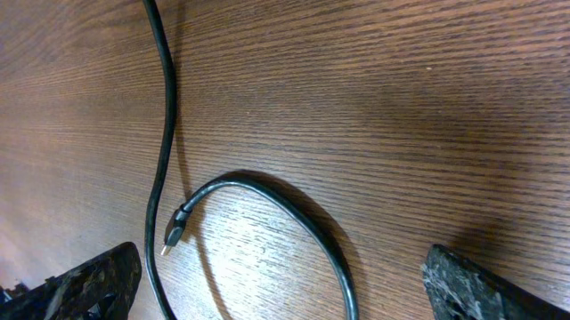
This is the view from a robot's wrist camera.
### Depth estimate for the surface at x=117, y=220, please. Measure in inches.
Maybe 9.4 inches.

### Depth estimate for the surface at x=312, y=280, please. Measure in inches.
Maybe 5.3 inches.

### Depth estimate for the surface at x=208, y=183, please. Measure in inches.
Maybe 6.3 inches.

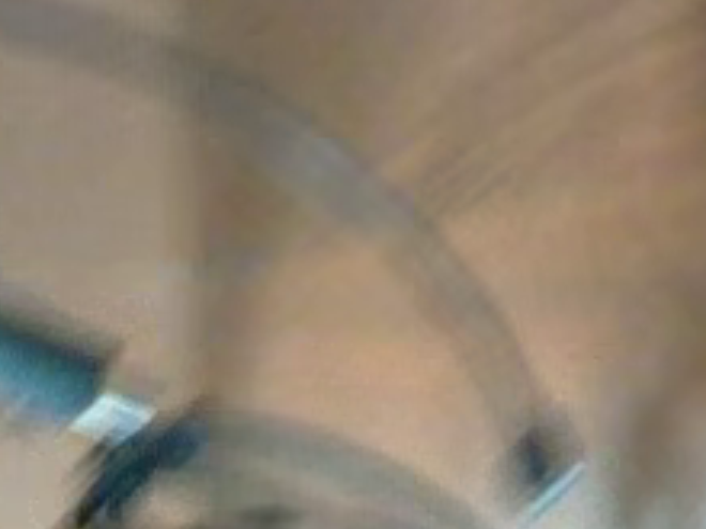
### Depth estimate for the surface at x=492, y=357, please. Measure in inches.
Maybe 16.1 inches.

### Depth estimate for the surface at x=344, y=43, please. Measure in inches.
Maybe 22.8 inches.

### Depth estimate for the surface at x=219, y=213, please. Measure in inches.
Maybe 35.4 inches.

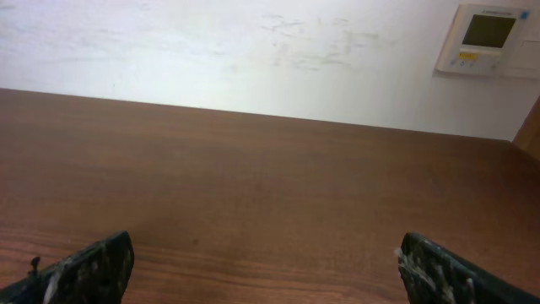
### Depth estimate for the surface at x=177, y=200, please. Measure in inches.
Maybe 14.2 inches.

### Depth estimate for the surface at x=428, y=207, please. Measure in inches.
Maybe 15.6 inches.

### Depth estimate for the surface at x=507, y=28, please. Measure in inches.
Maybe 20.0 inches.

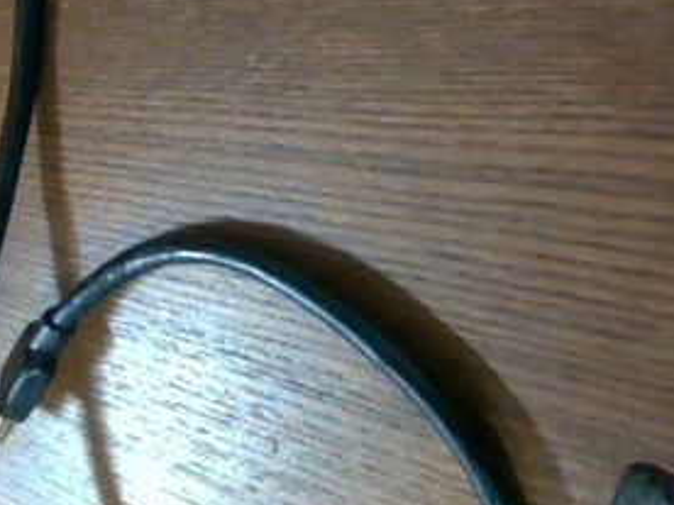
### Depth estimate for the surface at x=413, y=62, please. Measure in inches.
Maybe 4.7 inches.

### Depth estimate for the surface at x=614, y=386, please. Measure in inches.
Maybe 4.5 inches.

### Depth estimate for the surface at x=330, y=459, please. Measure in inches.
Maybe 5.6 inches.

